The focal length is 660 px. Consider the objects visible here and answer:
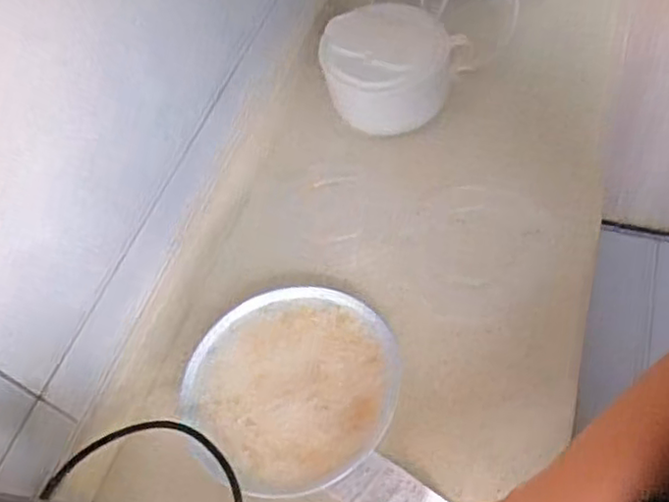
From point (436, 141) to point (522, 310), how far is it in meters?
0.245

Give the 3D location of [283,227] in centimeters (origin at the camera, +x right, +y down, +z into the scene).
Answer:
(-5.2, -2.5, 73.0)

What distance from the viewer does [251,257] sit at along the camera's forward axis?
70.9cm

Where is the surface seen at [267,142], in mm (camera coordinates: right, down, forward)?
(-73, -123, 775)

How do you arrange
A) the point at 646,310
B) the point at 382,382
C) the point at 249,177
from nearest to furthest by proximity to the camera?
1. the point at 382,382
2. the point at 249,177
3. the point at 646,310

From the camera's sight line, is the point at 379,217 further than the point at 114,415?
Yes

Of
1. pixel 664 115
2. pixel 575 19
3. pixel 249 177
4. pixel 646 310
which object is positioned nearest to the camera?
pixel 249 177

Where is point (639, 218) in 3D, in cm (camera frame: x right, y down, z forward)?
(75.9, -8.0, 155.1)

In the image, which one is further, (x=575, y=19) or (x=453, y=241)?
(x=575, y=19)

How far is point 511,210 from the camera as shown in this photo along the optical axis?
2.274 ft

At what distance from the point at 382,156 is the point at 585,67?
790 mm

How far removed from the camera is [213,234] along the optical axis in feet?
2.320

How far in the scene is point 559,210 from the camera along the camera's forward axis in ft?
2.276

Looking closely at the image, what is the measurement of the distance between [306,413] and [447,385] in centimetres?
13.1

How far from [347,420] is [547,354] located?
198 mm

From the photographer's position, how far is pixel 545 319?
62.4cm

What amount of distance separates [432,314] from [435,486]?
0.166m

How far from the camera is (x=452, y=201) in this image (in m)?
0.716

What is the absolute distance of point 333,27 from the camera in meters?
0.779

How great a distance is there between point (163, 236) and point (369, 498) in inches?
12.95

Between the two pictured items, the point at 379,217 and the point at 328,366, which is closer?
the point at 328,366

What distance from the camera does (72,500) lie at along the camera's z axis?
1.932 feet

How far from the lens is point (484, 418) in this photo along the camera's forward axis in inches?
22.85
